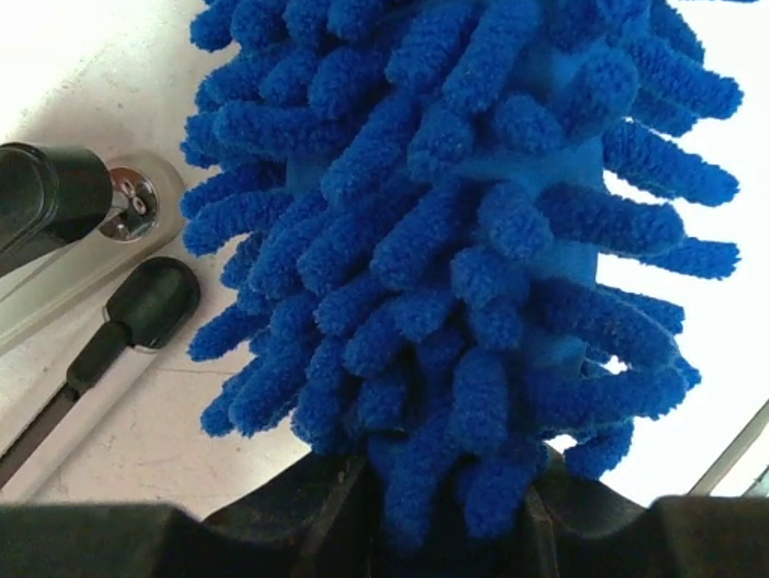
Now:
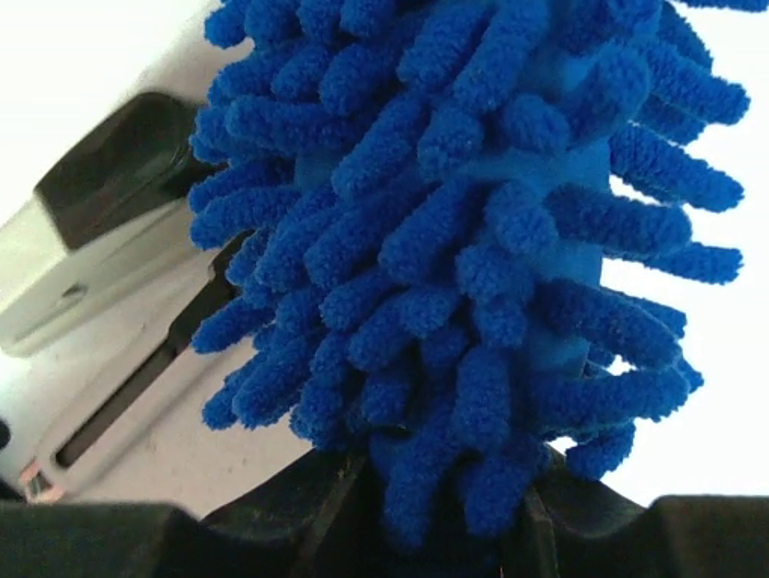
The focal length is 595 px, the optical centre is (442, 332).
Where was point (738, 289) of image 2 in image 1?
hidden
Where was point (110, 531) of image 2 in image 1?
on the gripper
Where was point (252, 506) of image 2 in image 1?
on the gripper
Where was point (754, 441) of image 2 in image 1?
[649, 449]
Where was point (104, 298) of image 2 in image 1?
[1, 343]
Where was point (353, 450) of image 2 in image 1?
on the gripper
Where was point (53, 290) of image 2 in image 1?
out of view
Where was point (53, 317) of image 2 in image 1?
out of view
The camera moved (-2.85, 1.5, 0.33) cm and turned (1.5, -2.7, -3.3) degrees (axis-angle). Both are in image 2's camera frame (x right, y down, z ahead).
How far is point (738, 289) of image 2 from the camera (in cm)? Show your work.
In image 1: hidden, so can't triangulate
Depth by eye ≈ 21.5 cm
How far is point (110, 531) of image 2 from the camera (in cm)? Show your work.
In image 1: it moves with the camera, so can't triangulate
Depth by eye ≈ 3.3 cm
